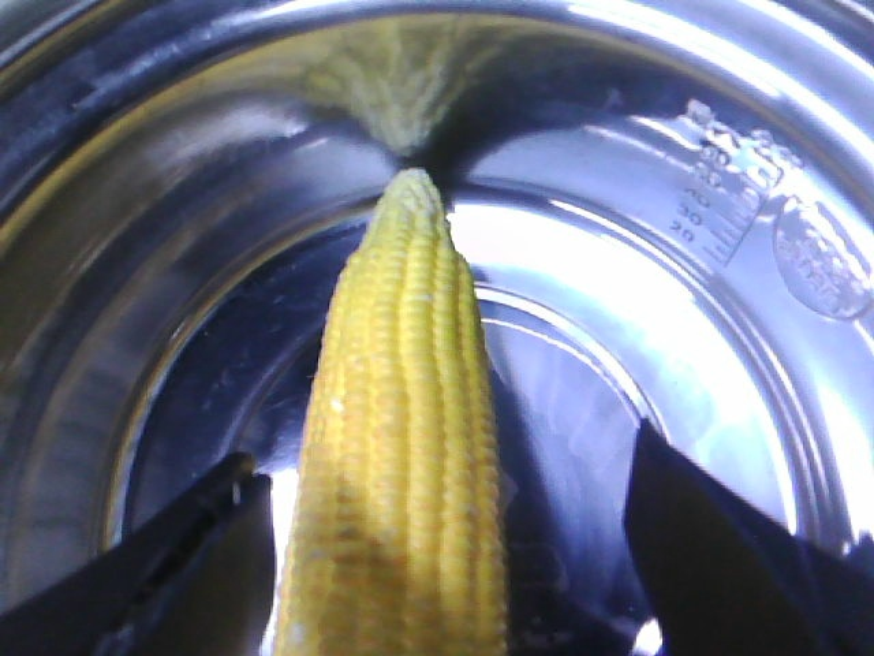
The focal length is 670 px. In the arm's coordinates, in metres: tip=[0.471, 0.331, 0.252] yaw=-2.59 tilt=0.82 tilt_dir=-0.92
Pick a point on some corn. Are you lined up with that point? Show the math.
Corn: at (392, 573)
Spot straight below the gripper: (455, 506)
Error right in the picture ≈ -0.011 m
Error up in the picture ≈ -0.011 m
Picture right, in the arm's axes = (cos(yaw), sin(yaw)) = (cos(-2.59), sin(-2.59)) = (-0.852, -0.524)
Picture up, in the arm's axes = (-sin(yaw), cos(yaw)) = (0.524, -0.852)
Move = error right × picture right + error up × picture up = -0.011 × (-0.852, -0.524) + (-0.011) × (0.524, -0.852) = (0.004, 0.015) m
New position = tip + move = (0.471, 0.331) + (0.004, 0.015) = (0.475, 0.346) m
Length of the move = √(0.004² + 0.015²) = 0.016 m
Lined up (within 0.02 m)? 0.016 < 0.02, so yes
